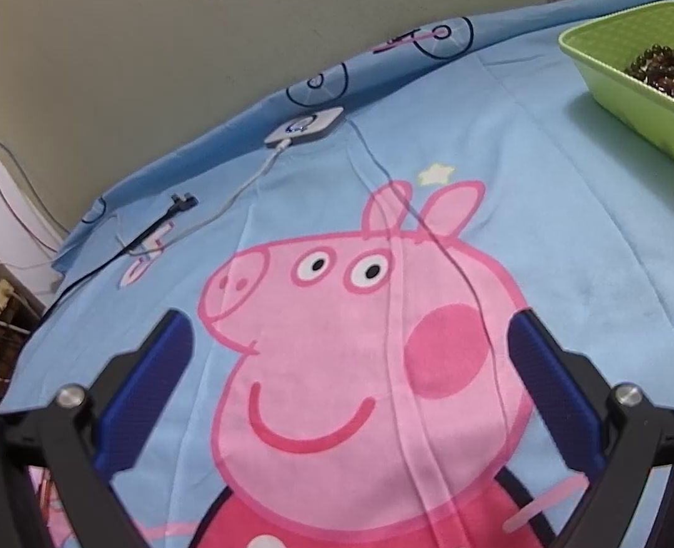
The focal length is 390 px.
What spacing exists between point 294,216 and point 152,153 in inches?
13.20

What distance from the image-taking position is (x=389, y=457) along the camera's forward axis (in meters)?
0.154

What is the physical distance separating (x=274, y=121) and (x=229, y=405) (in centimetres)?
35.3

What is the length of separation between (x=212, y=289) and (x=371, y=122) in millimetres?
223

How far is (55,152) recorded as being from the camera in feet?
1.659

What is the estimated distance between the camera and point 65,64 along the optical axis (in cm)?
39.7

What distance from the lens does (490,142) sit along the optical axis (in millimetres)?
258

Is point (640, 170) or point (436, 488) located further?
point (640, 170)

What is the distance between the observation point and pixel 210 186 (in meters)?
0.442

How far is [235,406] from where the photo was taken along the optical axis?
0.690ft

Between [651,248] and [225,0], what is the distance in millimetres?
469

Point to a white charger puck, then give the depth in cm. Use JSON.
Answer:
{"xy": [304, 125], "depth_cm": 41.7}

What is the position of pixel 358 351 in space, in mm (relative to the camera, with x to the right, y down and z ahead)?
(11, 41, 200)

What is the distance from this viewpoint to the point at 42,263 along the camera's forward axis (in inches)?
23.32

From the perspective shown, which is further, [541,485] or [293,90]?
[293,90]

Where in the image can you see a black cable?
[155,223]

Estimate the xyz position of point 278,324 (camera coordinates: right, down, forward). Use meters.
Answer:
(-0.037, 0.032, 0.240)

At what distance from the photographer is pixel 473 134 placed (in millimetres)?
273

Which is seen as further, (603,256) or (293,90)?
(293,90)
